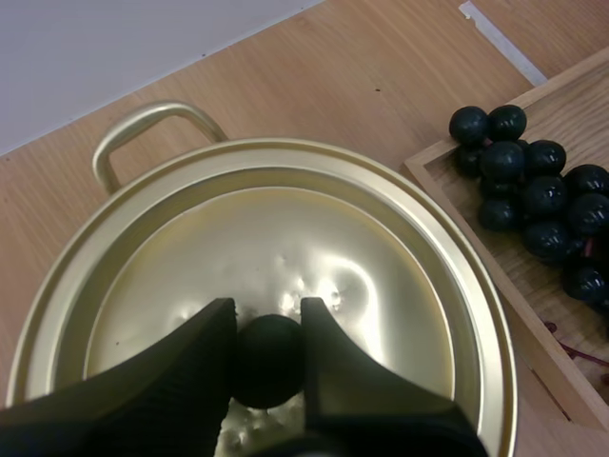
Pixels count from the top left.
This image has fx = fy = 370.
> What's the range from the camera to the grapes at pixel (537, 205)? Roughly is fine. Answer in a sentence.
From the lens, the grapes at pixel (537, 205) are about 18 centimetres away.
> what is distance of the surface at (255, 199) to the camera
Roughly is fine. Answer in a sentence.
The distance from the camera to the surface at (255, 199) comes out to 15 centimetres.
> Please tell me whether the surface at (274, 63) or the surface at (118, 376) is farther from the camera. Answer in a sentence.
Comparing how far the surface at (274, 63) and the surface at (118, 376) are from the camera, the farther is the surface at (274, 63).
